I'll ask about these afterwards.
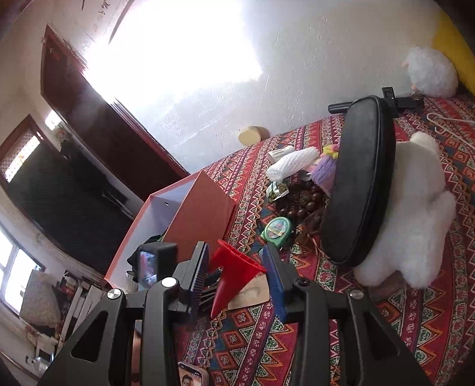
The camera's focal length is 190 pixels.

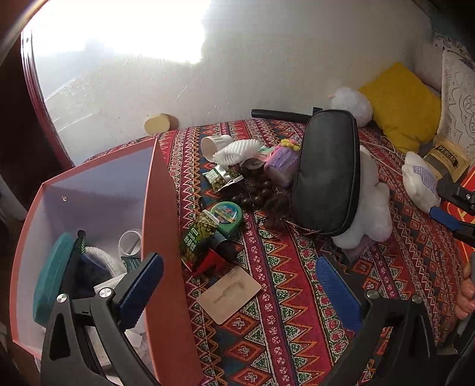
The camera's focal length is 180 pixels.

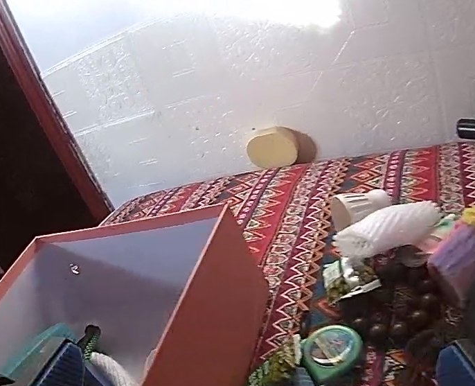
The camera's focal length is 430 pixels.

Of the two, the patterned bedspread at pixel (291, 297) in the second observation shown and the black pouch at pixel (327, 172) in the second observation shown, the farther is the black pouch.
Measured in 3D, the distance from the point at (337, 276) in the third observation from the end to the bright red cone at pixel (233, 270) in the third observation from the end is 0.177 m.
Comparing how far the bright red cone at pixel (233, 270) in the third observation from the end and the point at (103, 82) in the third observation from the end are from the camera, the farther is the point at (103, 82) in the third observation from the end.
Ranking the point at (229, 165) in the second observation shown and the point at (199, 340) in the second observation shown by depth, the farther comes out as the point at (229, 165) in the second observation shown.
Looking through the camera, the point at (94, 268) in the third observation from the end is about 1.632 m away.
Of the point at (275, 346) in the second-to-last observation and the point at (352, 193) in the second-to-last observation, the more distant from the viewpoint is the point at (352, 193) in the second-to-last observation.
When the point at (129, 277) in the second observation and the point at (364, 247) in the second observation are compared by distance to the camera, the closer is the point at (129, 277) in the second observation.
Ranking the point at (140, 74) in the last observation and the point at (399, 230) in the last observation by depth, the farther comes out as the point at (140, 74) in the last observation.
